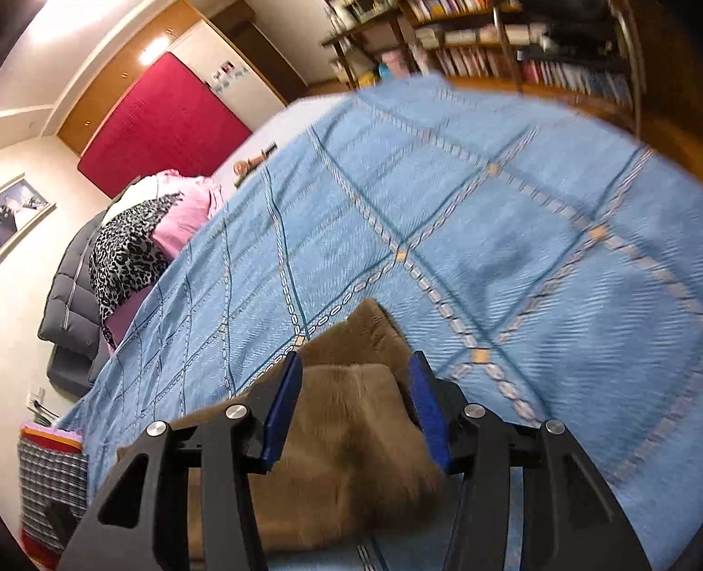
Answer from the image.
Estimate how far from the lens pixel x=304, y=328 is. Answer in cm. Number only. 29.0
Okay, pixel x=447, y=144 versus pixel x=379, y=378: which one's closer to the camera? pixel x=379, y=378
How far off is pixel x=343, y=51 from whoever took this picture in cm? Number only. 236.0
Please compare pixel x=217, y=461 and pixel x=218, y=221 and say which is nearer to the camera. pixel x=217, y=461
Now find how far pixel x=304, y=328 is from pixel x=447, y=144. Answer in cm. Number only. 28.2
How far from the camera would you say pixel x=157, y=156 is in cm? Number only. 248.3
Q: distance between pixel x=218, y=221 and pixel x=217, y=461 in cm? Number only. 62.3
